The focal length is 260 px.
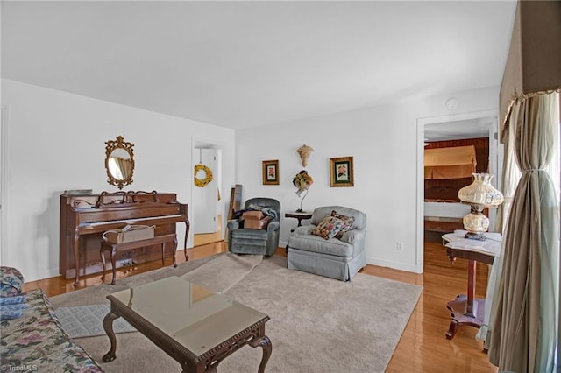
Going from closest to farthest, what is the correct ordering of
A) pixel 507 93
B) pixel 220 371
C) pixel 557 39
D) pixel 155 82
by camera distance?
pixel 557 39, pixel 220 371, pixel 507 93, pixel 155 82

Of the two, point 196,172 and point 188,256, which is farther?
point 196,172

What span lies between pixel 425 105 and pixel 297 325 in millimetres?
3238

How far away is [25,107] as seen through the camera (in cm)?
314

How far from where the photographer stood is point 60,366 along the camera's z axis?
3.67 feet

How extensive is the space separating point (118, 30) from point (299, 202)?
358 centimetres

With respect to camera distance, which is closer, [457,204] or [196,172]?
[457,204]

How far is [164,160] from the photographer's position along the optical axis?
4516mm

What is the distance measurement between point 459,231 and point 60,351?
3.25 metres

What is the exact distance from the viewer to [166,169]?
4551 millimetres

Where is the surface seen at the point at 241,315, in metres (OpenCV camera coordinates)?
(-0.24, 0.80, 1.64)

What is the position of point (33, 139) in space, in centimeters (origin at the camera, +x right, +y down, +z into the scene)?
(-300, -57, 321)

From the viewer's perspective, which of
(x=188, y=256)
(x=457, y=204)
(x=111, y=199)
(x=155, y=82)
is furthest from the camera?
(x=457, y=204)

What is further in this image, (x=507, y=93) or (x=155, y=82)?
(x=155, y=82)

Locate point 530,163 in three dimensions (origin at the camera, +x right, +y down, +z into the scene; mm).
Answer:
(1438, -133, 1518)

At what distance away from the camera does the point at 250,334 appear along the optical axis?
4.95ft

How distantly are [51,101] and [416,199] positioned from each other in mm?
4958

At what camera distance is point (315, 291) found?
118 inches

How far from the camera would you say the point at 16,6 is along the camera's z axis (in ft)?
5.83

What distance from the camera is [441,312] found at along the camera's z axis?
8.47ft

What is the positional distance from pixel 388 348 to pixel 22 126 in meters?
4.48

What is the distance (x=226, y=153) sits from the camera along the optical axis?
5.72 metres

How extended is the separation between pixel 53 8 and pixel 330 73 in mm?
2290
